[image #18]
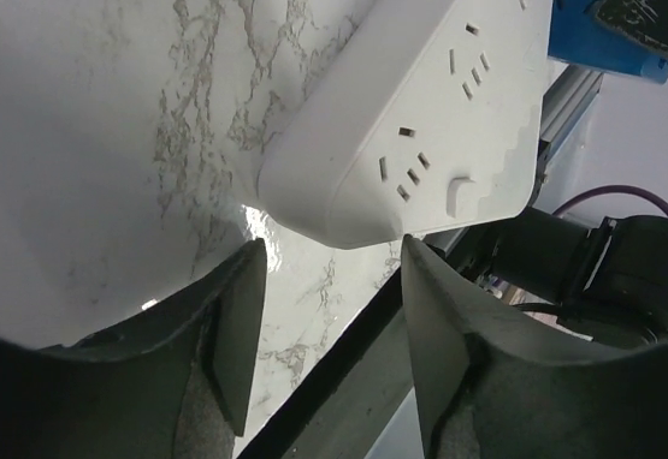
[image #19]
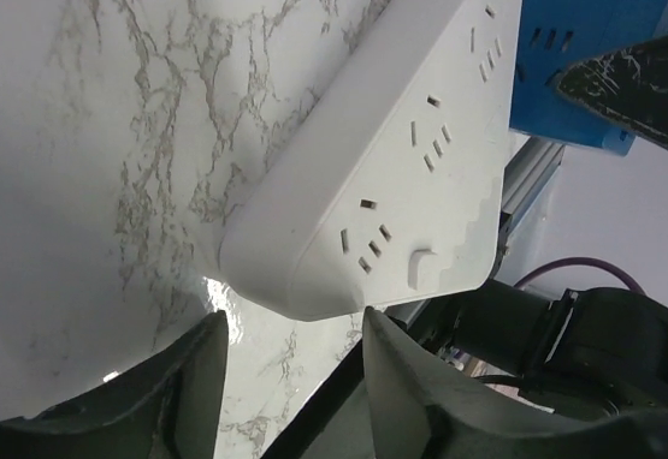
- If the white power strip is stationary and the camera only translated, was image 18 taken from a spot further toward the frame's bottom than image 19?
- yes
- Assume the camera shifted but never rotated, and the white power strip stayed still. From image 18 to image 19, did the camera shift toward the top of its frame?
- yes
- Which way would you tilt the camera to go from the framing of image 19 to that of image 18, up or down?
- down
